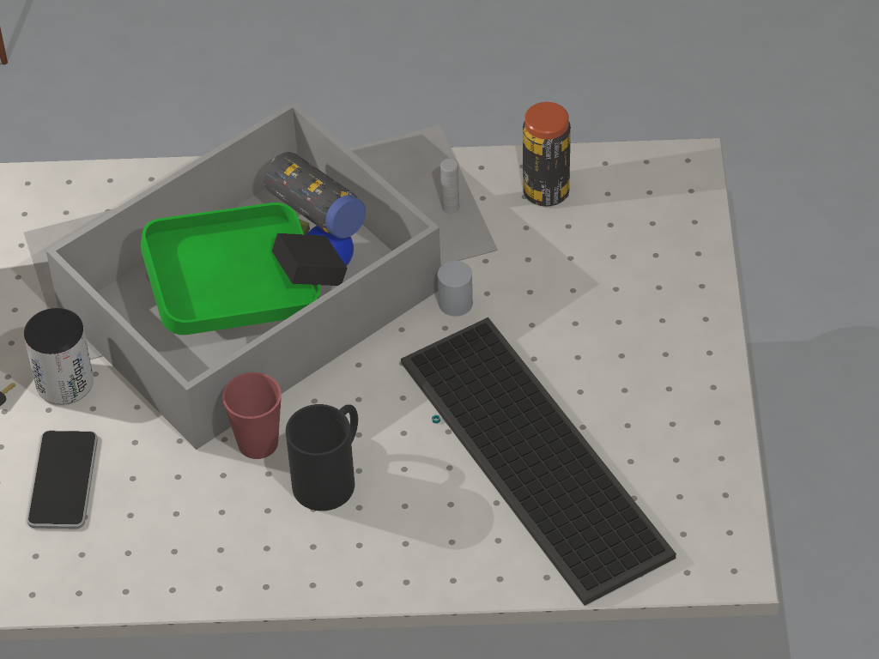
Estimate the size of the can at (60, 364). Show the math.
Physical size ≈ 12.5 cm
Opposite edges: (49, 309), (68, 403)
Size in the image = √((68 − 49)² + (403 − 309)²) = 96 px
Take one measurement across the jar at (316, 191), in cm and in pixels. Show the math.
Physical size ≈ 6.1 cm
Opposite edges: (301, 214), (328, 176)
Size in the image = √((328 − 301)² + (214 − 176)²) = 47 px
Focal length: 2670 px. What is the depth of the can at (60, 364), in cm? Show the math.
Depth = focal length × physical size ÷ size in the image = 2670 × 12.5 ÷ 96 = 347.7 cm
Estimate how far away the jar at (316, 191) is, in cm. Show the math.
Depth = focal length × physical size ÷ size in the image = 2670 × 6.1 ÷ 47 = 346.5 cm
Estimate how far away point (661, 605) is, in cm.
316.6
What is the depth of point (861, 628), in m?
4.050
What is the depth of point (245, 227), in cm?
343.5
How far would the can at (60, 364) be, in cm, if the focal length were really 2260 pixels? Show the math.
Depth = focal length × physical size ÷ size in the image = 2260 × 12.5 ÷ 96 = 294.3 cm
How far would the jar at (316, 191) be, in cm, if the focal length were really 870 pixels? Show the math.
Depth = focal length × physical size ÷ size in the image = 870 × 6.1 ÷ 47 = 112.9 cm
